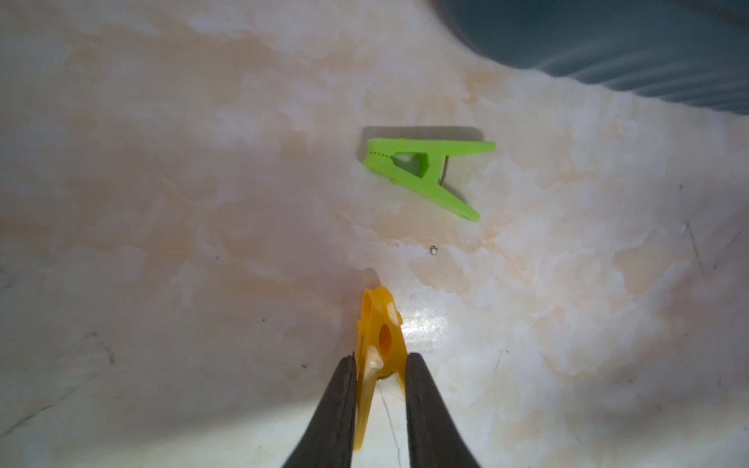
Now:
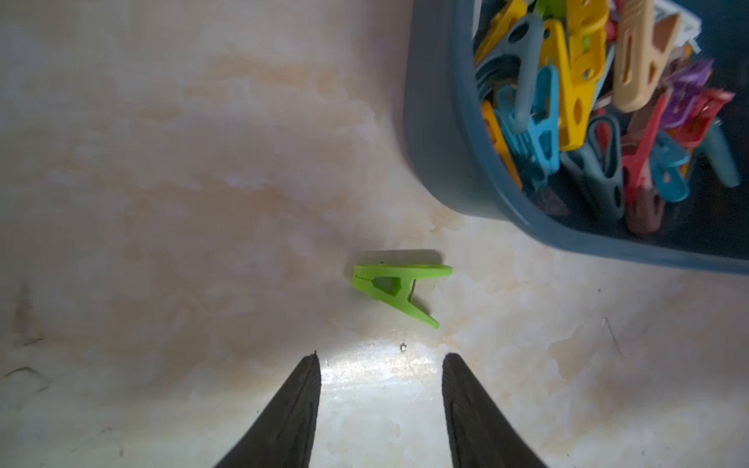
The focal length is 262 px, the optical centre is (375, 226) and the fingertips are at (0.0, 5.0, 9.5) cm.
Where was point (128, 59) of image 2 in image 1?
out of view
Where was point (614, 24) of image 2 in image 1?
out of view
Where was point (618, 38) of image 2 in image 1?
out of view
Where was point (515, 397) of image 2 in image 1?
[570, 314]
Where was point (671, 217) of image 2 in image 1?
out of view
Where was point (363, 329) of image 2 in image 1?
[384, 225]
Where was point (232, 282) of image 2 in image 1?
[213, 162]
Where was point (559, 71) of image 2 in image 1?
out of view
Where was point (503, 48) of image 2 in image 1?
out of view
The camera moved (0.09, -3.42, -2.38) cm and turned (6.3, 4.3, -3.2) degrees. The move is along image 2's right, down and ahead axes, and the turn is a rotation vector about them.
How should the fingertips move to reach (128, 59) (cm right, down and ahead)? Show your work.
Same point in image 1: out of view, so can't triangulate
Depth by eye: about 9.3 cm
Right of the camera: about -8.8 cm
Down from the camera: about -5.6 cm
From the fingertips = (right, down, depth) - fingertips = (-8.8, -5.6, 9.3) - (0.0, 5.0, 9.5) = (-8.8, -10.6, -0.2) cm
If I closed now, would that point be between the fingertips? no
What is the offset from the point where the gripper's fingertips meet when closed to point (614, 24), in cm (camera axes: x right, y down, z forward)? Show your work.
Same point in image 1: out of view, so can't triangulate
Depth by eye: about 14.7 cm
Right of the camera: about 13.5 cm
Down from the camera: about -10.7 cm
From the fingertips = (right, down, depth) - fingertips = (13.5, -10.7, 14.7) - (0.0, 5.0, 9.5) = (13.5, -15.7, 5.2) cm
If I closed now, would that point be between the fingertips? no
